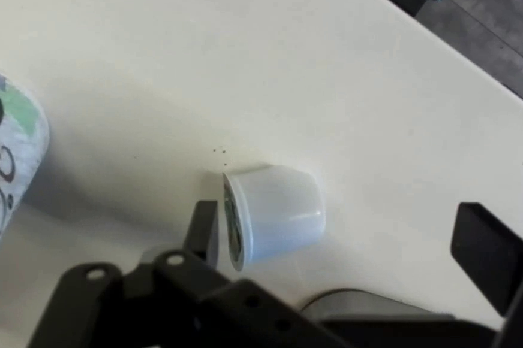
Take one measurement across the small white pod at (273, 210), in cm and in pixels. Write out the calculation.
True size ≈ 4.7 cm
Opposite edges: (265, 166), (281, 253)
Size in the image = √((281 − 265)² + (253 − 166)²) = 88 px
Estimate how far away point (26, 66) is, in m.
0.21
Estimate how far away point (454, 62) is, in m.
0.23
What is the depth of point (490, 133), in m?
0.24
